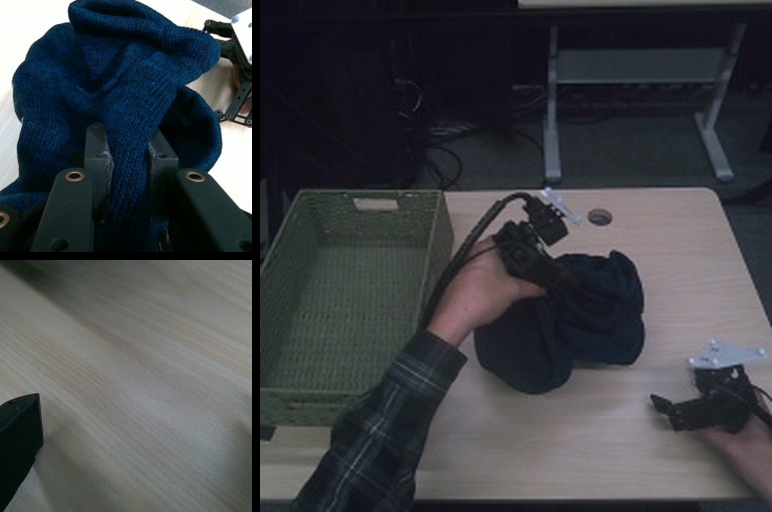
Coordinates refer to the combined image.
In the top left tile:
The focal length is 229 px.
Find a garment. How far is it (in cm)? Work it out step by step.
Location: (114, 68)
Opposite edges: (14, 97), (219, 154)
Size in the image = √((219 − 14)² + (154 − 97)²) = 213 px
True size ≈ 11.1 cm
Depth = focal length × true size / size in the image = 229 × 11.1 / 213 = 11.9 cm
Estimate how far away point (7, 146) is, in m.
0.270
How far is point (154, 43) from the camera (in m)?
0.117
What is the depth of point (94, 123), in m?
0.118
